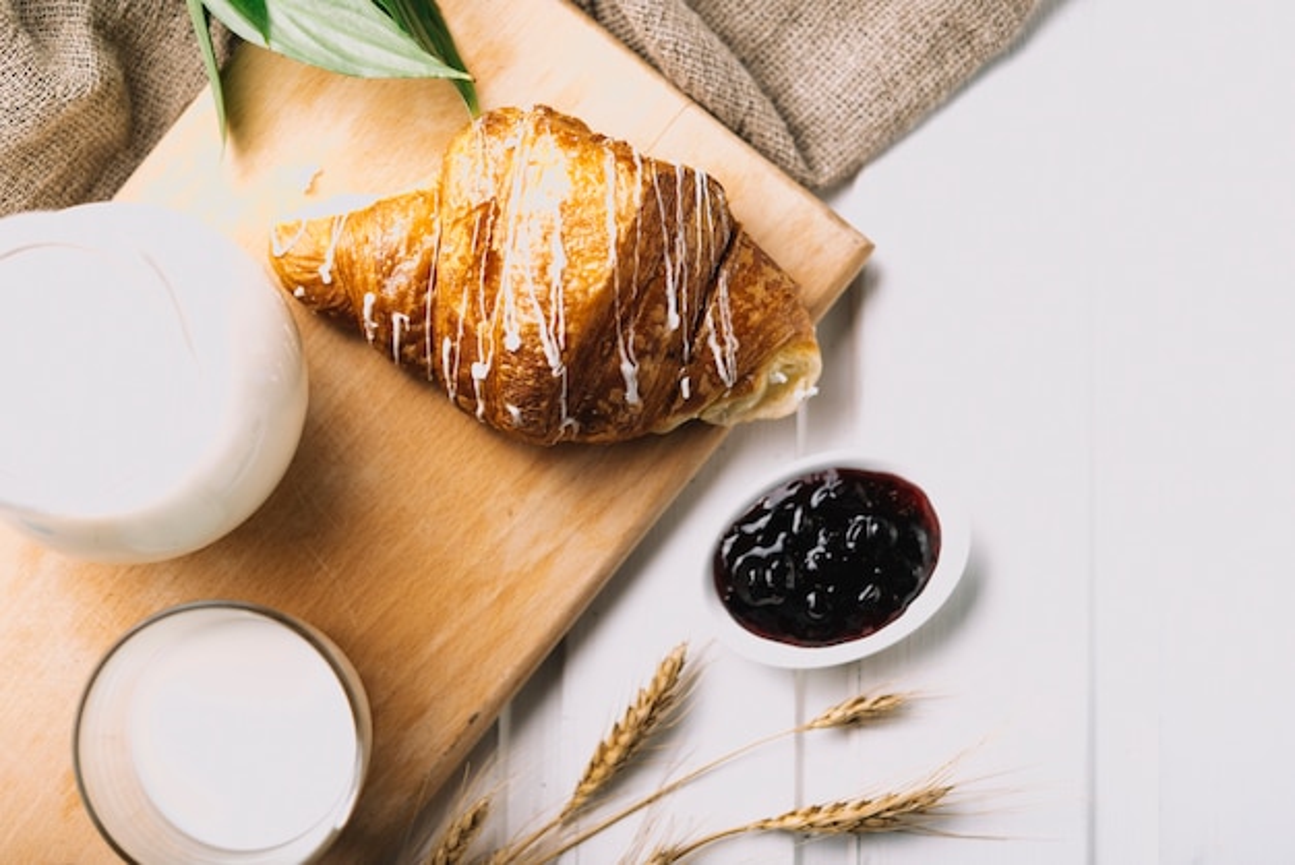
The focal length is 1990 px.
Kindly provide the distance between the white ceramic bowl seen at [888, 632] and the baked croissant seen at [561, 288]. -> about 13.0 centimeters
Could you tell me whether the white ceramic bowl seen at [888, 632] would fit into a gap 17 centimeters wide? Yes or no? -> yes
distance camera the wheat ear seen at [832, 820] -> about 54.5 centimeters
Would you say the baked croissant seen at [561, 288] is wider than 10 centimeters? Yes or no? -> no
